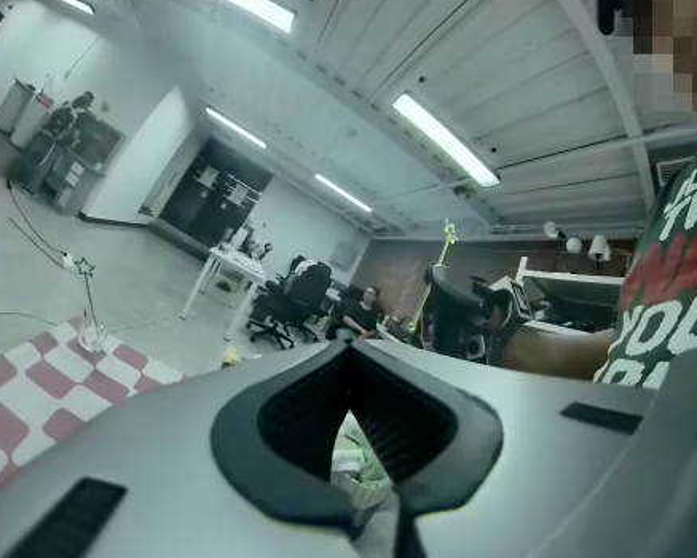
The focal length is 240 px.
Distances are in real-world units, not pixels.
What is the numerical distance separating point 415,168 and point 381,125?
3.168 feet

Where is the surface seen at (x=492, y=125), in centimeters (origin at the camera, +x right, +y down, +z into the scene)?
(136.2, -135.9, 173.8)

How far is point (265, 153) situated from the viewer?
4157mm

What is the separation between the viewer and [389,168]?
334.5cm

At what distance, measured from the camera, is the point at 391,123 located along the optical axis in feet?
7.587

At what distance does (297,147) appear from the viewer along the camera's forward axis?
3814 millimetres

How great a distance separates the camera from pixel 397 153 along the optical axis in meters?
2.896

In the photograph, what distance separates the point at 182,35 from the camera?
179.5 cm

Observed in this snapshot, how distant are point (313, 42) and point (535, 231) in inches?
132.91

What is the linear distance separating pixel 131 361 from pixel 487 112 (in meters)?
2.689

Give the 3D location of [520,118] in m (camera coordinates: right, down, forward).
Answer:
(1.514, -1.292, 1.508)

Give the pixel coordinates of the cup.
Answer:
(91, 340)

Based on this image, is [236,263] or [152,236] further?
[152,236]

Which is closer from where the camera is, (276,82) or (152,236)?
(276,82)

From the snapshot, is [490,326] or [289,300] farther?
[289,300]

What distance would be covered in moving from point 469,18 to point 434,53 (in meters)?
0.418

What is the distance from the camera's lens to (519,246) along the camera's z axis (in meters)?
2.863

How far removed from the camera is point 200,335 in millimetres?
2156
